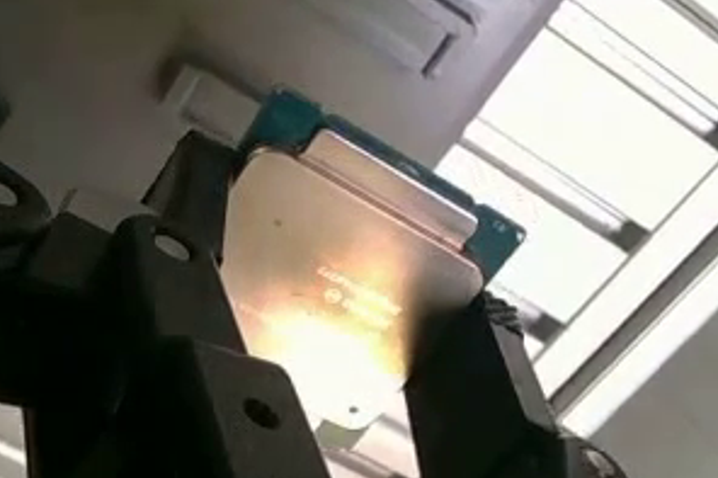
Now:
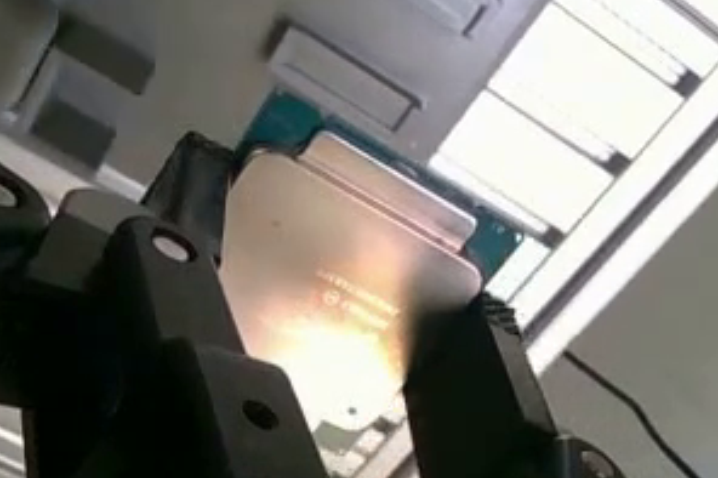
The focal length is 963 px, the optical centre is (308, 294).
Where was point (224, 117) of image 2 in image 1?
[108, 181]
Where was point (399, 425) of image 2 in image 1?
out of view
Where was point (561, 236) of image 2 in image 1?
[558, 326]
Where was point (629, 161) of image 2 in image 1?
[649, 232]
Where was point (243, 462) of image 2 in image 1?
on the gripper
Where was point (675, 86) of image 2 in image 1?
[710, 136]
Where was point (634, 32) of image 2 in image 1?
[656, 67]
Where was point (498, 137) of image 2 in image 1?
hidden
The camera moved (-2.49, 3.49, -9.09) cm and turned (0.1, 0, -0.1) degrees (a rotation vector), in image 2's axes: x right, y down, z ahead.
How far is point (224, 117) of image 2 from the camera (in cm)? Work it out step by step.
Same point in image 1: (108, 181)
Lens distortion: small
Without the rotation = (108, 181) rotated by (-0.1, 0, 0.1) degrees = (108, 182)
Disparity in x = 108 - 224 = -116 px
Pixels from centre = 108 - 308 = -200 px
Depth = (focal length · move right - pixels from centre · move ahead) / disparity = (963 · (-2.49) - (-200) · (-9.09)) / (-116) = (-2397.87 - 1818) / (-116) = -4215.87 / (-116) = 36.3 cm
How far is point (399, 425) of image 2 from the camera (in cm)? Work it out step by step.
Same point in image 1: out of view, so can't triangulate
Depth ≈ 44.8 cm
